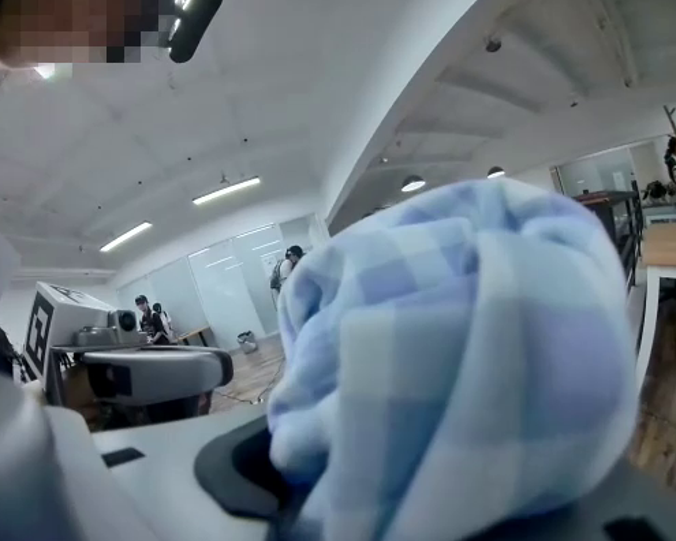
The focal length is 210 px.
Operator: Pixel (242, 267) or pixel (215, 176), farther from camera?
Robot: pixel (242, 267)
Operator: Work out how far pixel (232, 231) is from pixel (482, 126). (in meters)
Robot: 6.21
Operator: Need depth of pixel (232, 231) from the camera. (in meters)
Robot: 4.25
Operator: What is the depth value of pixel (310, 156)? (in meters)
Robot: 4.10
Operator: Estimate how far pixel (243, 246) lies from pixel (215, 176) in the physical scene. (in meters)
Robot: 1.51
